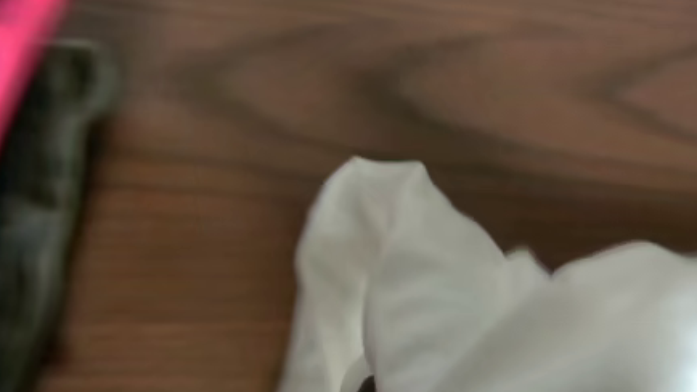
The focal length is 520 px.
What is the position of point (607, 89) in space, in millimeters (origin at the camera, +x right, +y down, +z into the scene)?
(130, -54, 251)

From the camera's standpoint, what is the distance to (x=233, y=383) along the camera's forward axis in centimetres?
20.3

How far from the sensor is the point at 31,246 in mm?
194

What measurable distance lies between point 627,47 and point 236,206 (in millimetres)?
212

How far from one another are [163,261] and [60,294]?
0.040 metres

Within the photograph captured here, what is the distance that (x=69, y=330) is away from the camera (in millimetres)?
213

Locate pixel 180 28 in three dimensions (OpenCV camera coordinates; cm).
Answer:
(-8.1, -8.2, 26.7)

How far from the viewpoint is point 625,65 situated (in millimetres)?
256

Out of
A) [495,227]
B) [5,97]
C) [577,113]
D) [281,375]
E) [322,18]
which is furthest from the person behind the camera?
[322,18]

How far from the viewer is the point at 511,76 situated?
255 mm

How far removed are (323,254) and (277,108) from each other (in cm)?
7.7

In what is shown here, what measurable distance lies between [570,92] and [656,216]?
0.238 feet

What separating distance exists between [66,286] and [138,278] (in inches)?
1.09

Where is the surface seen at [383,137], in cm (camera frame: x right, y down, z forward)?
(1.7, -2.7, 24.3)

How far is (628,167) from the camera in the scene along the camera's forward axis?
0.234 m

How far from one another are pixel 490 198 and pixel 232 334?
12.4 centimetres

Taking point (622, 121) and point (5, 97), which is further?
point (622, 121)

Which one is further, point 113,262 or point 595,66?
point 595,66

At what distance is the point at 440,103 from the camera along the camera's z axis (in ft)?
0.817

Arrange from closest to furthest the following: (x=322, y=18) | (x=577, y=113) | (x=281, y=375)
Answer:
(x=281, y=375) < (x=577, y=113) < (x=322, y=18)

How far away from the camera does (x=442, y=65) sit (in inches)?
10.14

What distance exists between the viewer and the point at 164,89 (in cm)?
25.4
